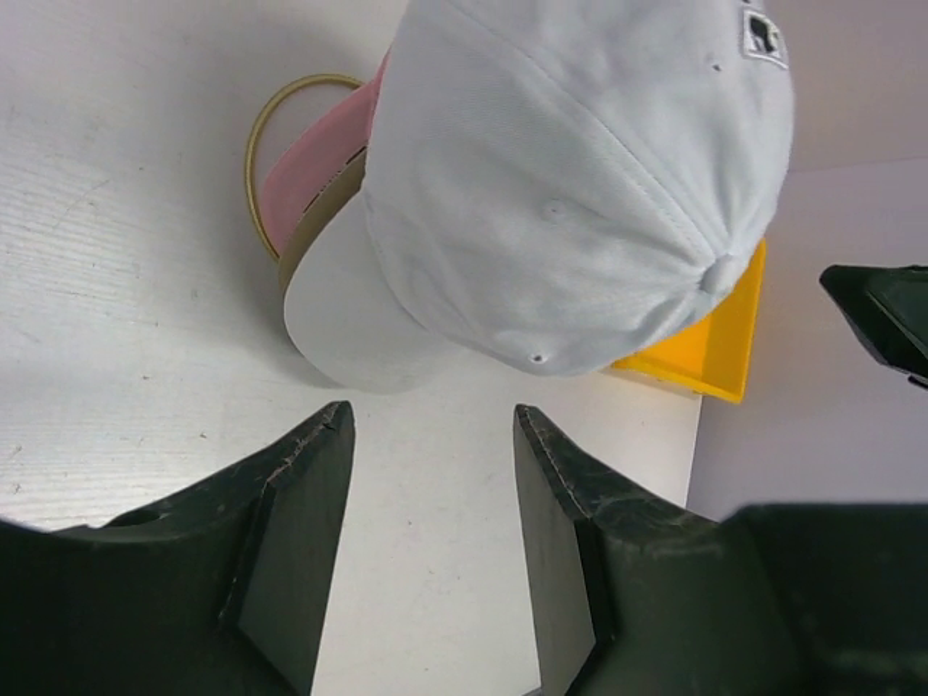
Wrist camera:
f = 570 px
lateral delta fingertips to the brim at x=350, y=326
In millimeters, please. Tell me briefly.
Probably 50 millimetres to the left.
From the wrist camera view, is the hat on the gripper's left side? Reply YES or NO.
NO
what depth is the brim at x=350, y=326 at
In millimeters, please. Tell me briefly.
I'd estimate 304 millimetres.
